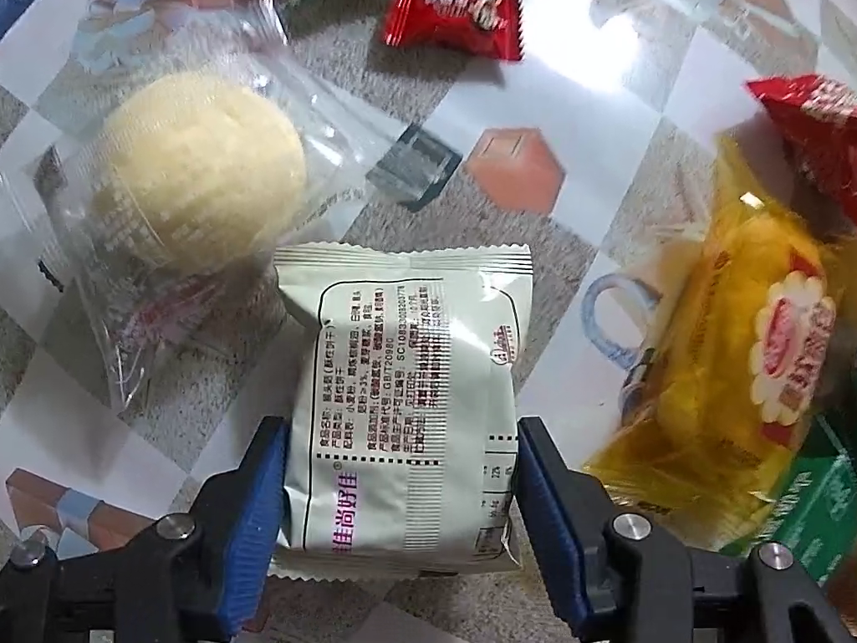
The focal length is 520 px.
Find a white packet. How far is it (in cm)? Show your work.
Pixel: (401, 456)
Edge pixels: (294, 410), (515, 412)
Size in pixels = sqrt((515 - 294)^2 + (412 - 410)^2) = 221 px
Physical size ≈ 4.7 cm
Distance from the camera = focal length * physical size / size in pixels = 520 * 4.7 / 221 = 11.1 cm
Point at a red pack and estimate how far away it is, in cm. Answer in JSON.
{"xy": [430, 12], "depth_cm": 14.6}
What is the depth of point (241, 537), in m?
0.074
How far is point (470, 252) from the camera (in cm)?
12.4
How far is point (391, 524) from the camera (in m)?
0.101
